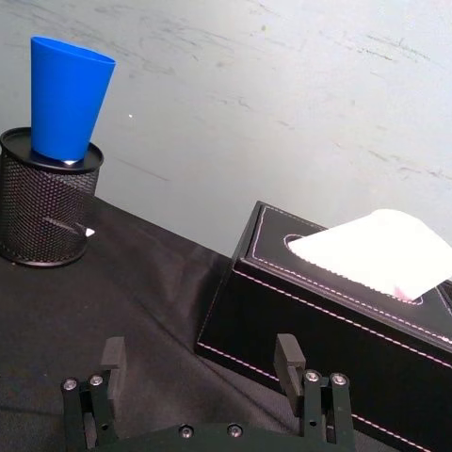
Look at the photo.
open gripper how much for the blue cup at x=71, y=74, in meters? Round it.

approx. 0.05m

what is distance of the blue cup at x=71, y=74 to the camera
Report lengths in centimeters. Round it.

approx. 26cm

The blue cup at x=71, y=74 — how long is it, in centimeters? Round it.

approx. 9cm

